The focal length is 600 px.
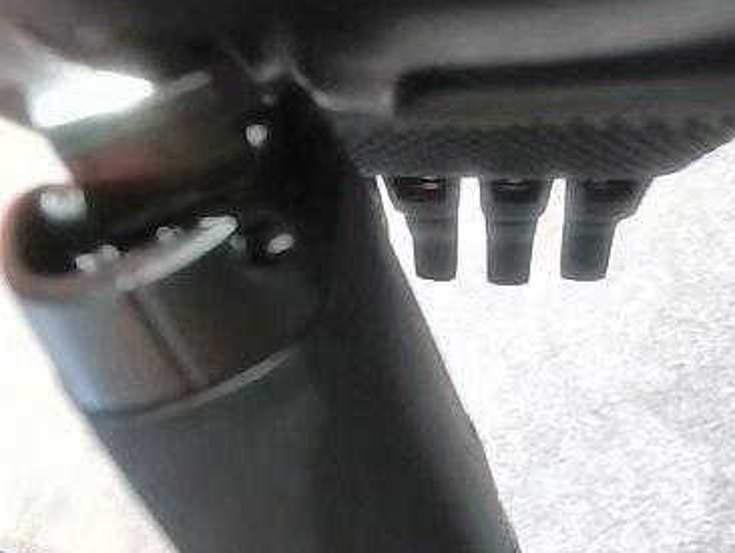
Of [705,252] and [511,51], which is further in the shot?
[705,252]

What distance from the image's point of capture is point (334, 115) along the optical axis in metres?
0.067

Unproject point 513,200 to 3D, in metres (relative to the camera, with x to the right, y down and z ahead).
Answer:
(0.041, -0.022, 0.169)

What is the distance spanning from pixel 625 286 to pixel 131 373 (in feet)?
1.621

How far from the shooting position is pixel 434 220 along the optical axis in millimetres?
192

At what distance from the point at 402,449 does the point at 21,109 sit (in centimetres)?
5.1

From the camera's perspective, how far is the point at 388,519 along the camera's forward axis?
0.239 feet

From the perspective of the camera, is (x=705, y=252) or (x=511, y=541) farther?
(x=705, y=252)

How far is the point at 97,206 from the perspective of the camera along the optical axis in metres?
0.064

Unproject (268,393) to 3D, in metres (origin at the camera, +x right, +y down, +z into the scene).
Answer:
(-0.010, 0.012, 0.064)

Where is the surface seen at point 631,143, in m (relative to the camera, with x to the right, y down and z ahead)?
(0.033, -0.017, 0.073)

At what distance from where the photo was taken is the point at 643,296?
18.88 inches

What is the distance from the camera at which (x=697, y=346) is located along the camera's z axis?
43.2 cm

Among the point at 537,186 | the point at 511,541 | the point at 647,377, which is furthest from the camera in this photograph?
the point at 647,377

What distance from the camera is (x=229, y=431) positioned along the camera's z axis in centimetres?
6.6

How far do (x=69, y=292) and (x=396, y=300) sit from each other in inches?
1.24

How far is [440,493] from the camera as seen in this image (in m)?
0.076

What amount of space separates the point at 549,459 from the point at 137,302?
476mm

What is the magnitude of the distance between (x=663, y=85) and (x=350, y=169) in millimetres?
34

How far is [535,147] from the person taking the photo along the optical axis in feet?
0.246

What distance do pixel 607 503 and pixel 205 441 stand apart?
0.445m

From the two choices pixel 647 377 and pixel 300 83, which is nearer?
pixel 300 83

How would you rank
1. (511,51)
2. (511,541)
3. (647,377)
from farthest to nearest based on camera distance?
(647,377), (511,541), (511,51)
